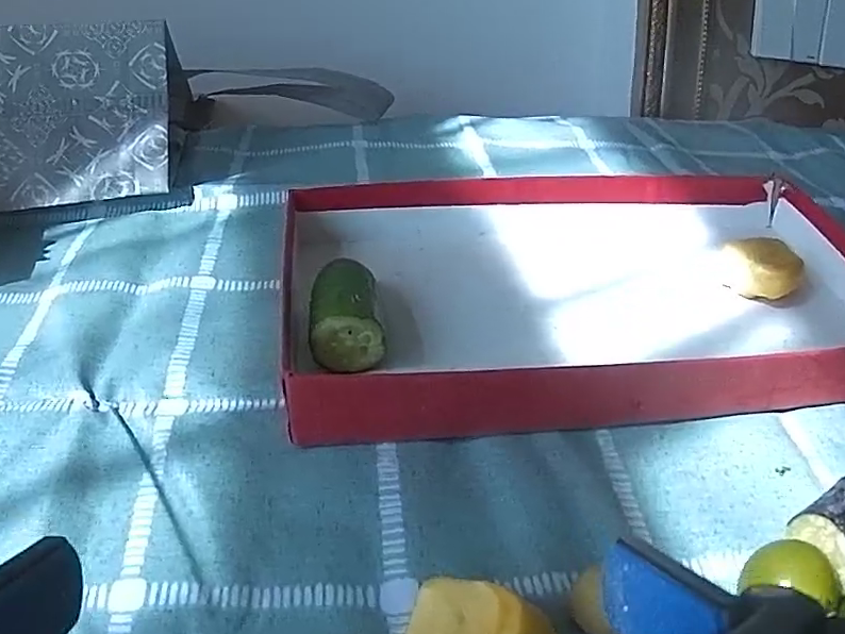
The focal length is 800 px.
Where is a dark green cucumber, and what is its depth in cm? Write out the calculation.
Location: (348, 340)
Endpoints: (309, 319), (376, 312)
Span in the image = sqrt((376 - 309)^2 + (319 - 312)^2) = 67 px
Physical span: about 2.9 cm
Distance from the camera = focal length * physical span / span in the image = 800 * 2.9 / 67 = 34.6 cm
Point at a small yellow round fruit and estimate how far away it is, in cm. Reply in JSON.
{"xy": [797, 566], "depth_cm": 20.8}
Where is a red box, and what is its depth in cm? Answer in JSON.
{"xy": [537, 302], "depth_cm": 38.9}
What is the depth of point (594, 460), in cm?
29.7
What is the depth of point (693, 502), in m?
0.276
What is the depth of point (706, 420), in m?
0.312
